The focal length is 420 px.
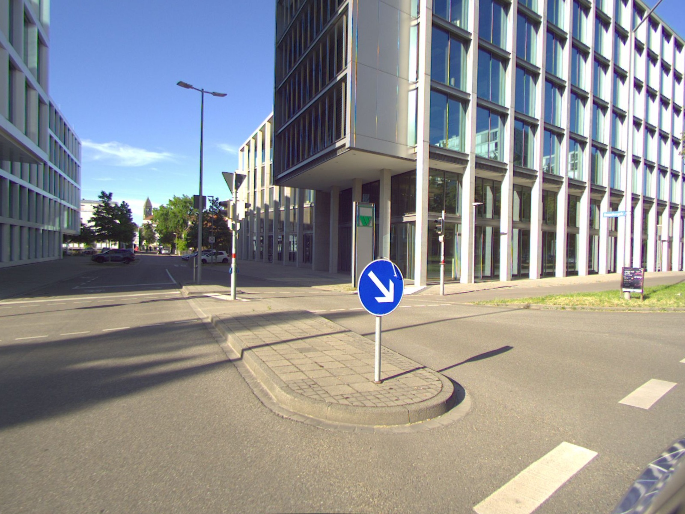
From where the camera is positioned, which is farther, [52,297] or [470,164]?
[470,164]

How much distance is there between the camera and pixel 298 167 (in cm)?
2917

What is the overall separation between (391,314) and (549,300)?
7270 millimetres

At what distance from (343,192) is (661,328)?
2867 centimetres

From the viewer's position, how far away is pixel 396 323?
9.42 meters

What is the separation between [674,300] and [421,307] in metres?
9.34

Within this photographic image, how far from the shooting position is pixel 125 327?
27.0ft

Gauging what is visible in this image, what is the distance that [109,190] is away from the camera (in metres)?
42.0

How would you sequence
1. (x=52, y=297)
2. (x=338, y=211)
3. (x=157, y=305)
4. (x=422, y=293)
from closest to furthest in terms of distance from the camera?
(x=157, y=305)
(x=52, y=297)
(x=422, y=293)
(x=338, y=211)

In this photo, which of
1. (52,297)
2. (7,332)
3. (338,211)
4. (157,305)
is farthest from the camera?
(338,211)

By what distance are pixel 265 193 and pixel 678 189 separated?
4722cm

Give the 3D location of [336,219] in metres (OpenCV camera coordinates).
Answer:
(-0.48, -2.89, 33.96)

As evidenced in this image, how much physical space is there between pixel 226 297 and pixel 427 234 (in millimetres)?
12909

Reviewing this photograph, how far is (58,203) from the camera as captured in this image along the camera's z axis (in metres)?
51.3

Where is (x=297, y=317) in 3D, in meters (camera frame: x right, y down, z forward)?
(-0.94, 1.21, 8.84)

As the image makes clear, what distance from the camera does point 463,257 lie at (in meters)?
25.9

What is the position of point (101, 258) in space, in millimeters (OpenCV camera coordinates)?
(-26776, 150, 45819)

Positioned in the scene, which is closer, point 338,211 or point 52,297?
point 52,297

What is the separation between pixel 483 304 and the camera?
47.5 ft

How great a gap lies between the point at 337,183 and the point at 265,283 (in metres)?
14.4

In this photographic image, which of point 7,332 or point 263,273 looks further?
point 263,273

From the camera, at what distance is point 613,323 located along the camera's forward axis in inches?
398

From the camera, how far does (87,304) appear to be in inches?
472
